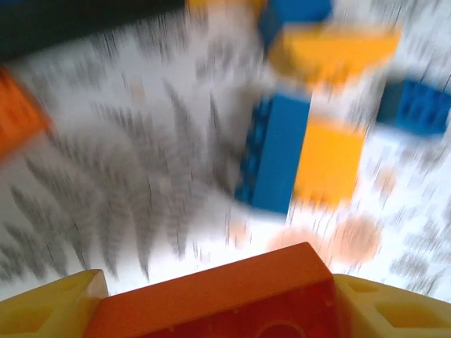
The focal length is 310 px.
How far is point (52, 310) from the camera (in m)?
0.069
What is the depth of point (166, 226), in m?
0.178
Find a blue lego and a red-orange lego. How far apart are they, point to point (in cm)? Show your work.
Blue lego: pixel (274, 139), depth ≈ 15.2 cm
Red-orange lego: pixel (264, 308), depth ≈ 7.3 cm
Offset in the image plane ≈ 5.3 cm
Depth offset = 15.2 - 7.3 = 7.9 cm
Distance = √(offset in the image plane² + depth offset²) = √(5.3² + 7.9²) = 9.5 cm
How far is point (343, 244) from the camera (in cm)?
18.7
